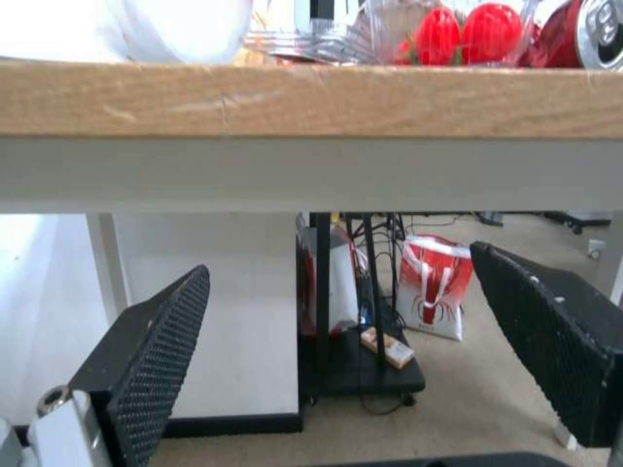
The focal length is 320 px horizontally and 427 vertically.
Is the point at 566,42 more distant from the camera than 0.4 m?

No

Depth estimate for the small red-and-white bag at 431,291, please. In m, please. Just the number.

1.295

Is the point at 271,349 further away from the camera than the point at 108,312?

Yes

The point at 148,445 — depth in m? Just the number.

0.076

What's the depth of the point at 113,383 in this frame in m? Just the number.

0.065

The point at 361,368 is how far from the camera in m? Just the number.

1.058

